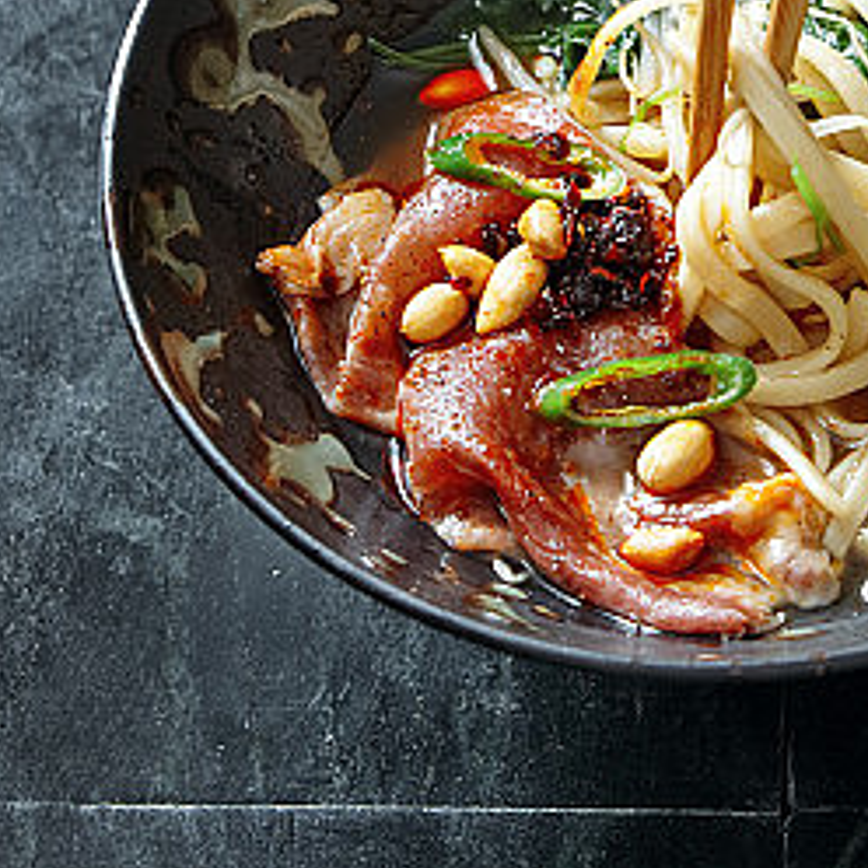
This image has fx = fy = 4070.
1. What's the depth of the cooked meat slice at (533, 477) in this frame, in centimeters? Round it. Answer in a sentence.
Looking through the camera, the cooked meat slice at (533, 477) is about 70 cm away.
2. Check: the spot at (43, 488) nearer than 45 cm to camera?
nope
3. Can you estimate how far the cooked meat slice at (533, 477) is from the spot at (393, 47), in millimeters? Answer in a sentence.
The distance of the spot at (393, 47) from the cooked meat slice at (533, 477) is about 107 mm.
